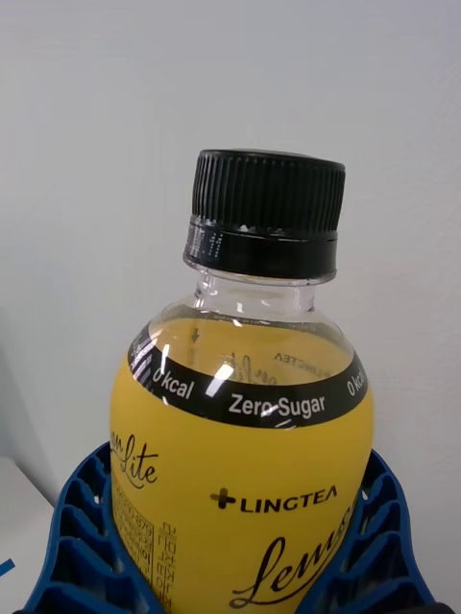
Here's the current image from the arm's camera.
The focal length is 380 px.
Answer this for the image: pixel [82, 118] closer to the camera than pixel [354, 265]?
nope
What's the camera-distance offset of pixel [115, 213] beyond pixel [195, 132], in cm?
approximately 7.5 centimetres
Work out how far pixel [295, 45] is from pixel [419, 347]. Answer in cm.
approximately 18.8 centimetres
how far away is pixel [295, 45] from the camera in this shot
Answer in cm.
approximately 21.5 centimetres
